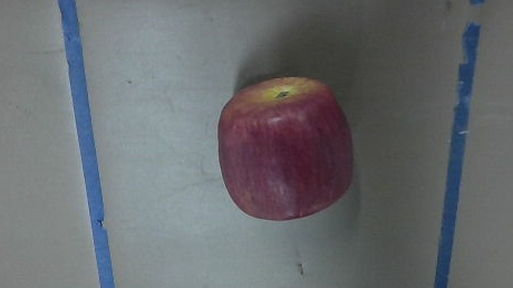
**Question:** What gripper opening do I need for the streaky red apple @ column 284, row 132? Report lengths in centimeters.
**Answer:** 7.2 centimeters

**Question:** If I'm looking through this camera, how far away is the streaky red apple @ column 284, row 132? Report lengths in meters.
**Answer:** 0.258 meters

